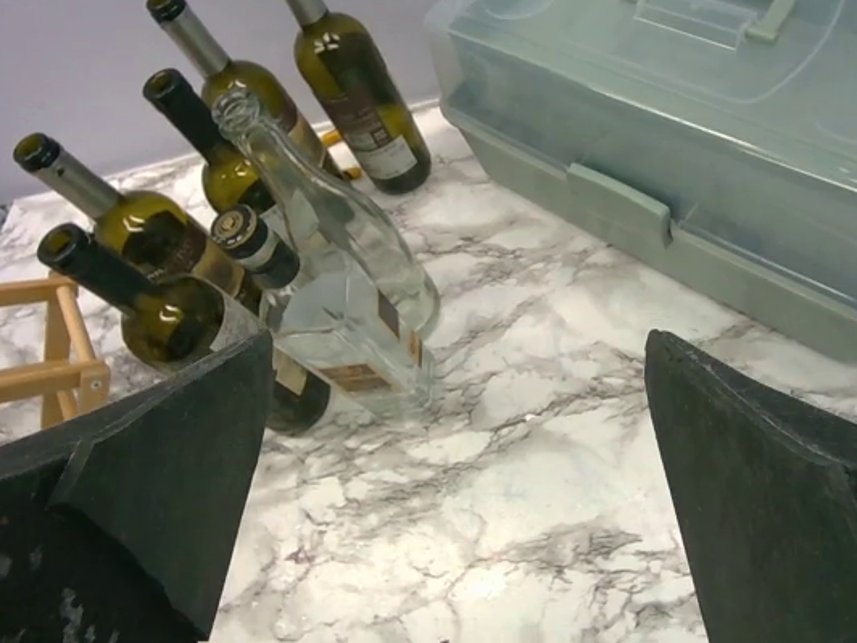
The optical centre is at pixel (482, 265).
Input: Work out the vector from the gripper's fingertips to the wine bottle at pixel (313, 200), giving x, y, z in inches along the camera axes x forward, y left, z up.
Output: 11.8, 4.5, 2.6
